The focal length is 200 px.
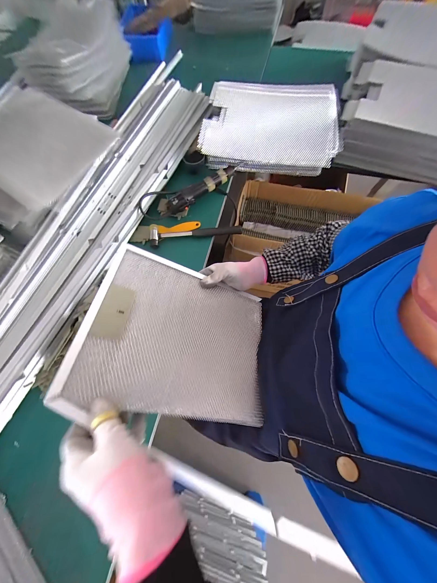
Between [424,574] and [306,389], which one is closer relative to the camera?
[424,574]

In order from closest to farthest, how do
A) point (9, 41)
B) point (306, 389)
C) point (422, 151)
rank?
point (306, 389) → point (422, 151) → point (9, 41)

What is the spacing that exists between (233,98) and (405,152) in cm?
44.3

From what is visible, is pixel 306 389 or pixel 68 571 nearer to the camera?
pixel 306 389

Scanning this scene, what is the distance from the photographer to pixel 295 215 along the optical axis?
29.28 inches

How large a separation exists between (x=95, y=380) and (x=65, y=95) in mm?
838

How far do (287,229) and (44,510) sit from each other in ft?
3.230

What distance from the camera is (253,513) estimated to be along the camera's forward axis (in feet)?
0.871

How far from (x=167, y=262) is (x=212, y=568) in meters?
0.747

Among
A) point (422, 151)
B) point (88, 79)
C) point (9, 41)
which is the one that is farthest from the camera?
point (9, 41)

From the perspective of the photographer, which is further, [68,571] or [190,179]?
[190,179]

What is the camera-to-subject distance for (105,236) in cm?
48.7

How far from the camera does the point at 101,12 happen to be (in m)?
0.596

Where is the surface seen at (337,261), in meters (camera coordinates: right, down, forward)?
(0.173, -0.043, 0.291)

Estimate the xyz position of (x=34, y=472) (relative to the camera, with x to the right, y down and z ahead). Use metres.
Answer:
(-0.367, 0.360, 0.399)

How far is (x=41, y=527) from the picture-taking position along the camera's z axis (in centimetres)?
37.3

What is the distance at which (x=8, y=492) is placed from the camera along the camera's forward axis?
378 millimetres

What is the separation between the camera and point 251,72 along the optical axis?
703 mm

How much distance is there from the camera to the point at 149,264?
15.02 inches

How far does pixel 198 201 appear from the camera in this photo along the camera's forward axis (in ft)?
1.816

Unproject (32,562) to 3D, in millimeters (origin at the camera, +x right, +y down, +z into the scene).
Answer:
(-321, 466, 345)

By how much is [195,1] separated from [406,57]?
0.587m

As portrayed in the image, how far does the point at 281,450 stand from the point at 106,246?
0.516 metres
